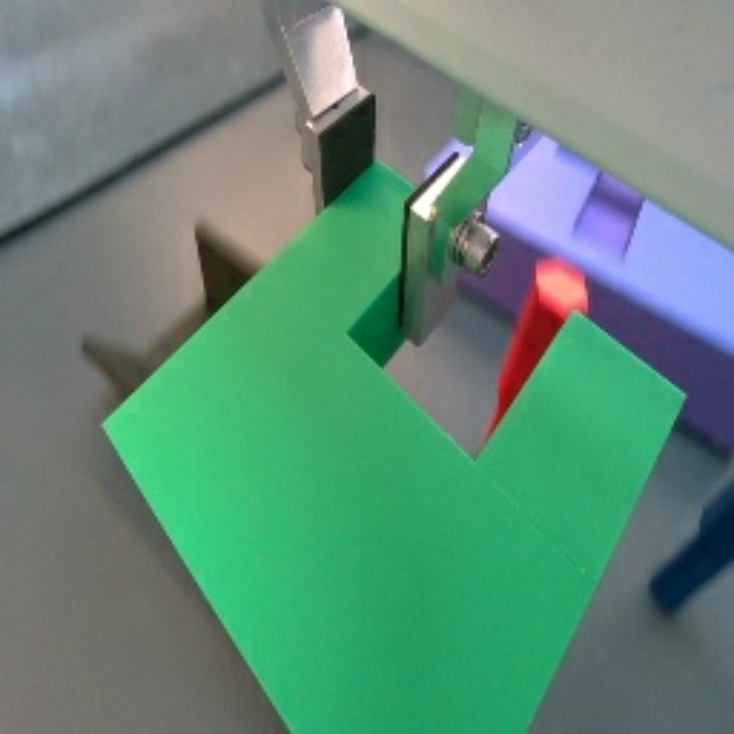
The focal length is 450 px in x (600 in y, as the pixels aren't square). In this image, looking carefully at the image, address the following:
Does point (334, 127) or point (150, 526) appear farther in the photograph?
point (150, 526)

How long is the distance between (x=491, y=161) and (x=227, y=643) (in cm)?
18.3

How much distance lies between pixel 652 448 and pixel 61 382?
29.3 centimetres

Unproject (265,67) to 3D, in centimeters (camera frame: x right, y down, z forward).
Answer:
(-10.0, -24.0, 47.5)

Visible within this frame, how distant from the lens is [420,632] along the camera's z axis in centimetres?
9.3

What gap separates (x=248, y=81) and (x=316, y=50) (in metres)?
0.381

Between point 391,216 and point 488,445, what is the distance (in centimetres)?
6.4

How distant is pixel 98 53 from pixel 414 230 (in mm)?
384

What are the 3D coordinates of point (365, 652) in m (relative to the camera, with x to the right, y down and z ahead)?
(0.001, 0.045, 0.093)

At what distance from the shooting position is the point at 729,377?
0.813 ft

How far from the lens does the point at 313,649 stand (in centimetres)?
9.4

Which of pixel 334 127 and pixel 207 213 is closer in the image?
pixel 334 127

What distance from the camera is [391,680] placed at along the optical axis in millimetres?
90

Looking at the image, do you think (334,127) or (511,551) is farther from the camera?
(334,127)

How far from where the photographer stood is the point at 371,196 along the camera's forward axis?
14.7 cm

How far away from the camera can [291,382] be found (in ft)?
0.389

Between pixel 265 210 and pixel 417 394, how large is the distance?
7.14 inches

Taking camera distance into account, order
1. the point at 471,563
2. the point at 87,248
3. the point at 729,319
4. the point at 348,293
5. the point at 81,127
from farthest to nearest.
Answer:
the point at 81,127 → the point at 87,248 → the point at 729,319 → the point at 348,293 → the point at 471,563

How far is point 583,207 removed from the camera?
0.308m

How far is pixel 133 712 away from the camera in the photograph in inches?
7.18

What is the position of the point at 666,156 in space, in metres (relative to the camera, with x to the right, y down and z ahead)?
(0.042, -0.021, 0.060)

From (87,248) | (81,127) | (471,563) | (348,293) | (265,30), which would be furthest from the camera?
(265,30)

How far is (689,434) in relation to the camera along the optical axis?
0.913 feet
